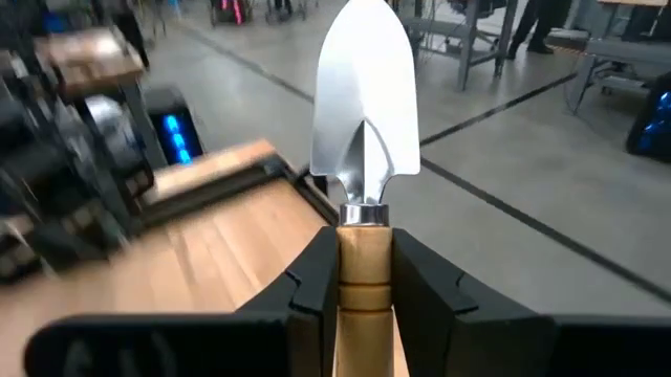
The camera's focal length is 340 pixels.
Does the spot at 520,162 appear closer to the camera than the spot at 124,78 in this picture?
Options: No | Yes

No

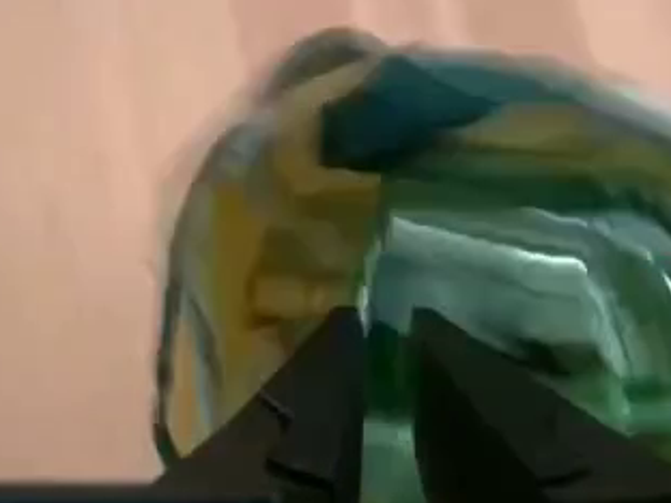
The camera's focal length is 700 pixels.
Does the spot at 297,454 appear closer to the camera than the spot at 97,284 in this picture?
Options: No | Yes

Yes

